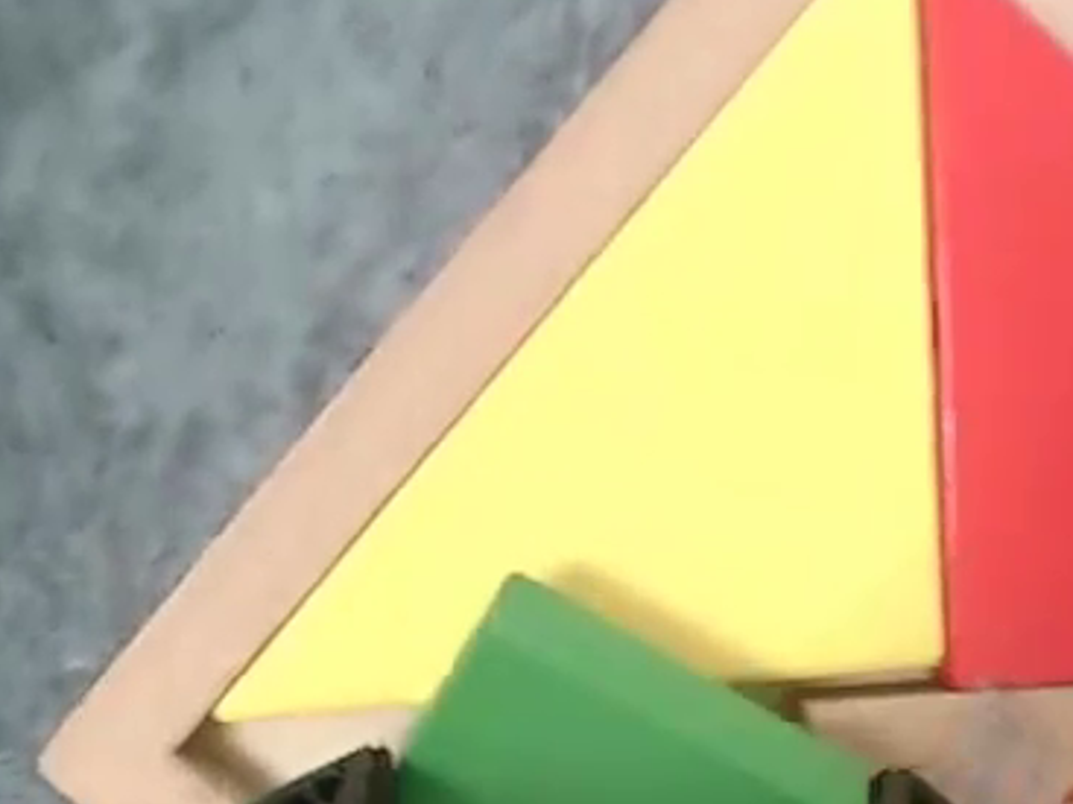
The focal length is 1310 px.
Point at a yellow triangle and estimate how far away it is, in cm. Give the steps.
Location: (703, 448)
Edge pixels: (553, 307), (941, 636)
Size in pixels = √((941 - 553)² + (636 - 307)²) = 509 px
Real size ≈ 4.6 cm
Distance from the camera = focal length × real size / size in pixels = 1310 × 4.6 / 509 = 11.8 cm
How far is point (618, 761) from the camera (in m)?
0.11
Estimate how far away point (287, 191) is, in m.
0.12
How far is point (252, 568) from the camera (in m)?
0.12
